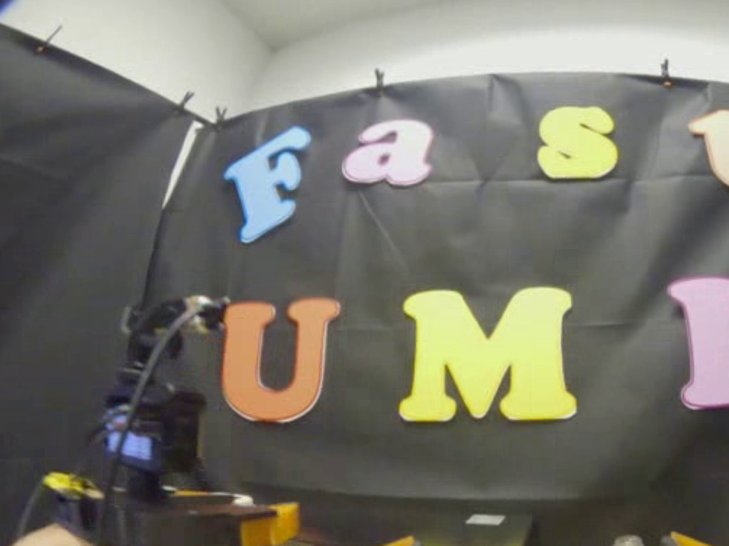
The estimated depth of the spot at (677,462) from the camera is 599 mm.
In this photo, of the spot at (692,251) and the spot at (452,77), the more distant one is the spot at (452,77).
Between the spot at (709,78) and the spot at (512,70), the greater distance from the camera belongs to the spot at (512,70).
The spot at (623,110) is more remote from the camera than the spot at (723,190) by 200 mm.
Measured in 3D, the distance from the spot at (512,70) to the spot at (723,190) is 739 mm.
